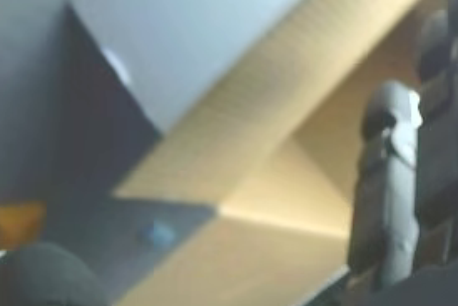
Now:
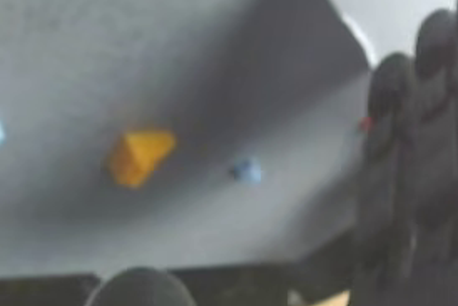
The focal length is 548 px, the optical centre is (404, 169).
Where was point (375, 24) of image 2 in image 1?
[126, 48]
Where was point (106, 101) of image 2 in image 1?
out of view
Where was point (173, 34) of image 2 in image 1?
out of view
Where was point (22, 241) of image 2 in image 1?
out of view
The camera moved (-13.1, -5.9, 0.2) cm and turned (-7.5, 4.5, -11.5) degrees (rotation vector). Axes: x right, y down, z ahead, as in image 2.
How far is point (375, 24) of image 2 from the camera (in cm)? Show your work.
Same point in image 1: (126, 48)
Lens distortion: small
With the camera's turn undone = (126, 48) rotated by (7.5, -4.5, 11.5) degrees = (96, -100)
Parallax in x = 96 - 375 = -279 px
Pixels from centre = 96 - 404 = -308 px
Depth = (focal length * move right - pixels from centre * move ahead) / parallax = (548 * (-13.1) - (-308) * 0.2) / (-279) = (-7178.8 - (-61.6)) / (-279) = -7117.2 / (-279) = 25.5 cm
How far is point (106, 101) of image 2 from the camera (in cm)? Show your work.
Same point in image 1: out of view, so can't triangulate
Depth ≈ 31.1 cm
